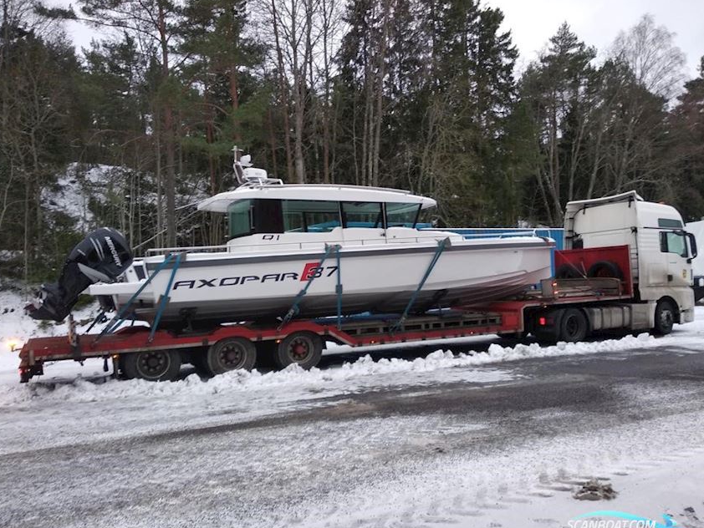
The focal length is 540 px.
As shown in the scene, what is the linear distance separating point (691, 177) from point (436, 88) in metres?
25.4

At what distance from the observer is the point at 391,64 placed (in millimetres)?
23945

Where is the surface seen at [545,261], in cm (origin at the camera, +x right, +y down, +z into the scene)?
(357, -5, 994)

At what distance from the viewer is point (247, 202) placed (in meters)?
8.37

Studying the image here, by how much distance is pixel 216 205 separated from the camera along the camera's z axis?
29.2ft

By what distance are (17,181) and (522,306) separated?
62.6 ft

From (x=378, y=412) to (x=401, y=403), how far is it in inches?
16.2

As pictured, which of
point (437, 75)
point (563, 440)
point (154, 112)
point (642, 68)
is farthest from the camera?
point (642, 68)

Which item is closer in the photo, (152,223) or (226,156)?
(226,156)

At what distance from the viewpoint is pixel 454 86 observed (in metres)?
23.7

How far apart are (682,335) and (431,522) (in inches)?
398

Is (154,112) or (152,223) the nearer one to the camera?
(154,112)

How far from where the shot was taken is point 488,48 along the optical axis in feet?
91.9

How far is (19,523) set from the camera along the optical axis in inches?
134

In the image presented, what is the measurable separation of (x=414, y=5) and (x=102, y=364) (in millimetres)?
19933

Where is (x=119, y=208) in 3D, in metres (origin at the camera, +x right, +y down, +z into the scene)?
(-10.41, -2.48, 24.27)

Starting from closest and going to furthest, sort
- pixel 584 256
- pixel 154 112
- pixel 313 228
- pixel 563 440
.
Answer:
pixel 563 440 → pixel 313 228 → pixel 584 256 → pixel 154 112

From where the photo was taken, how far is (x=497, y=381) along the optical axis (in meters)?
6.94

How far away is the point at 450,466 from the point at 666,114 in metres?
37.2

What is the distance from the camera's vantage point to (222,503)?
3.55 meters

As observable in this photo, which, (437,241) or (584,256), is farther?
(584,256)

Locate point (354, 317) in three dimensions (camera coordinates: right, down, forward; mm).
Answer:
(50, 898, 9148)

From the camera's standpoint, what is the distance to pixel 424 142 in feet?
77.9
